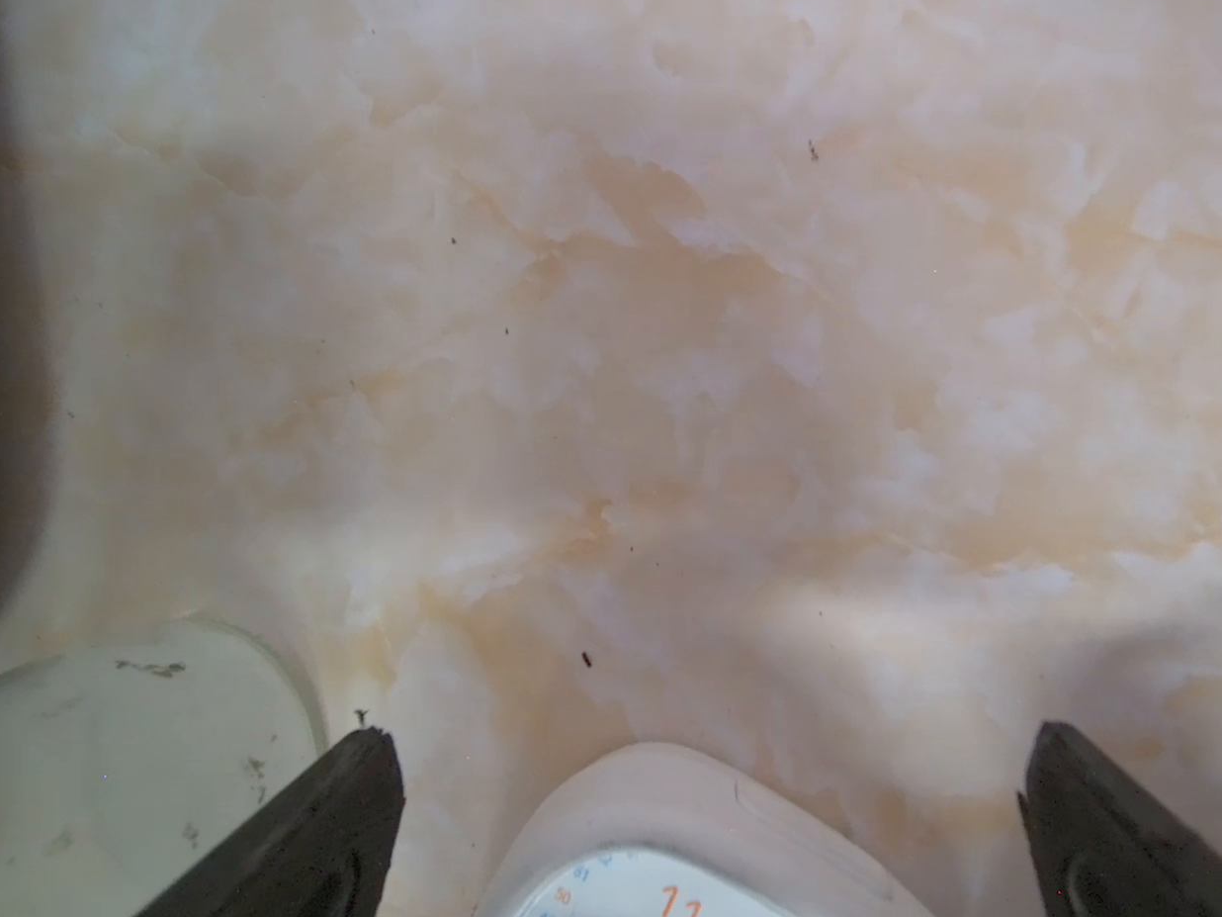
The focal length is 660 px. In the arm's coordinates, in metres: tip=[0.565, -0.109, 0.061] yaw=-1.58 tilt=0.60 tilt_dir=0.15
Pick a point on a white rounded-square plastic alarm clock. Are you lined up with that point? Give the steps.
White rounded-square plastic alarm clock: pixel (675, 895)
Spot straight below the gripper: (721, 685)
Offset right in the image ~ -0.004 m
Offset up in the image ~ -0.018 m
Image right, in the arm's axes = (cos(yaw), sin(yaw)) = (cos(-1.58), sin(-1.58)) = (-0.009, -1.000)
Image up, in the arm's axes = (-sin(yaw), cos(yaw)) = (1.000, -0.009)
Move = offset right * image right + offset up * image up = -0.004 * (-0.009, -1.000) + (-0.018) * (1.000, -0.009) = (-0.018, 0.004) m
Goal = tip + move = (0.565, -0.109) + (-0.018, 0.004) = (0.547, -0.105) m
Distance to move = sqrt((-0.018)**2 + 0.004**2) = 0.018 m
Lined up (within 0.02 m)? 0.018 < 0.02, so yes
